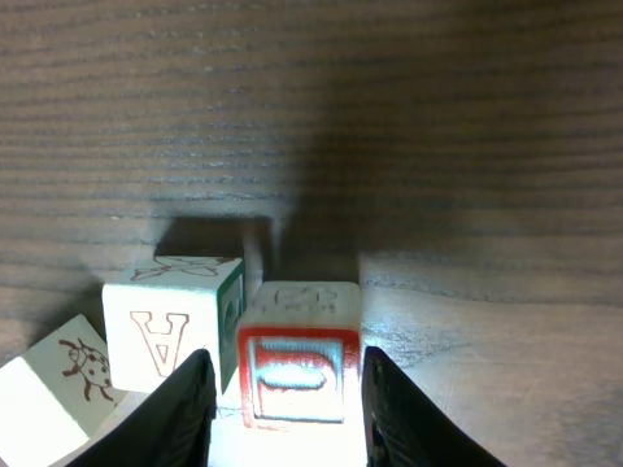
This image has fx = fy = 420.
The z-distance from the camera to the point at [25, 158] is 12.7 centimetres.
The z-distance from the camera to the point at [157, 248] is 13.0 centimetres.
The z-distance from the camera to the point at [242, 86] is 11.7 centimetres.
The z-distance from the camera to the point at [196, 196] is 12.6 centimetres.
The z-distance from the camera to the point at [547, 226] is 12.0 centimetres.
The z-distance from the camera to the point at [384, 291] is 12.7 centimetres.
